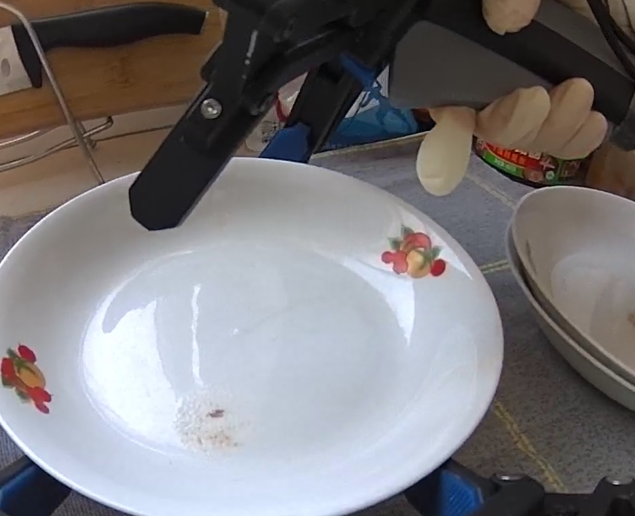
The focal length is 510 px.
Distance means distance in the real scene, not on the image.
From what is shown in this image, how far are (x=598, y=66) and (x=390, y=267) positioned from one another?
0.12m

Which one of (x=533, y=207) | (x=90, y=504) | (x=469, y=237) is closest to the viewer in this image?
(x=90, y=504)

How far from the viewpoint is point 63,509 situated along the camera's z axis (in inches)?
5.36

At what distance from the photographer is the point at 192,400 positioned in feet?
0.51

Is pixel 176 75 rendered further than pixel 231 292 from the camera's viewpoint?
Yes

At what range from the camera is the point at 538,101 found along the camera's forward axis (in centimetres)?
16.5

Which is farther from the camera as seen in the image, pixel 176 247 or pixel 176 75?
pixel 176 75

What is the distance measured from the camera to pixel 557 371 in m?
0.21

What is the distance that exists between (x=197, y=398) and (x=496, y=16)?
0.555 feet

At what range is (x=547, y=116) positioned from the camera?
0.557 feet

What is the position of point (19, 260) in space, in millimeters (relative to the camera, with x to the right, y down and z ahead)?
(-102, -2, 153)

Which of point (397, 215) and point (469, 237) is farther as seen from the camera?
point (469, 237)

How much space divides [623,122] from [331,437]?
0.536 feet

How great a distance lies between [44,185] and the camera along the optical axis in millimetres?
324

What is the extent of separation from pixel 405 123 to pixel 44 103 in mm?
268

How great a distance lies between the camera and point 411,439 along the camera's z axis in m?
0.13

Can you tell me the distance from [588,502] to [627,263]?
254 mm

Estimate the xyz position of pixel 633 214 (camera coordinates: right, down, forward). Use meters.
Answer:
(0.210, -0.035, 0.287)

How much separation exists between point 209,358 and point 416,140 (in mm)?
290

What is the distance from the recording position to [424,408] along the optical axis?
0.14m

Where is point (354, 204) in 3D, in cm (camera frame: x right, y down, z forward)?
(1.6, -2.3, 21.8)

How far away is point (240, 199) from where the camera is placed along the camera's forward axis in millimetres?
218

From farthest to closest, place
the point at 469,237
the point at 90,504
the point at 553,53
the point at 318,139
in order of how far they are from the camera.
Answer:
the point at 469,237 → the point at 318,139 → the point at 553,53 → the point at 90,504
